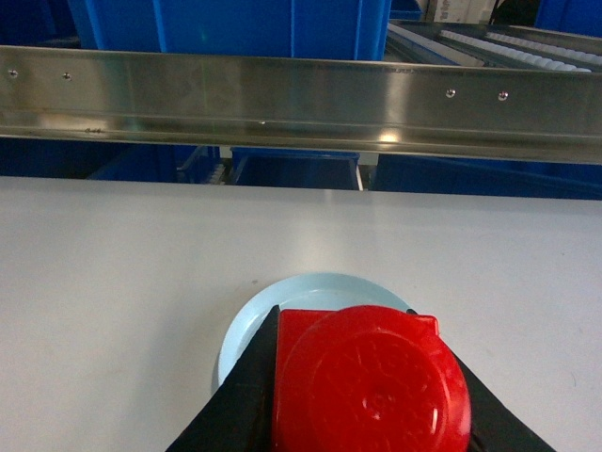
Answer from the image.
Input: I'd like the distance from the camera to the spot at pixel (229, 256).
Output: The spot at pixel (229, 256) sits 16.7 inches from the camera.
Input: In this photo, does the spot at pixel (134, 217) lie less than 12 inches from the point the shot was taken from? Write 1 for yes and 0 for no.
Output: 0
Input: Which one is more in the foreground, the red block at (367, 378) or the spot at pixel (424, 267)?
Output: When the red block at (367, 378) and the spot at pixel (424, 267) are compared by distance to the camera, the closer is the red block at (367, 378).
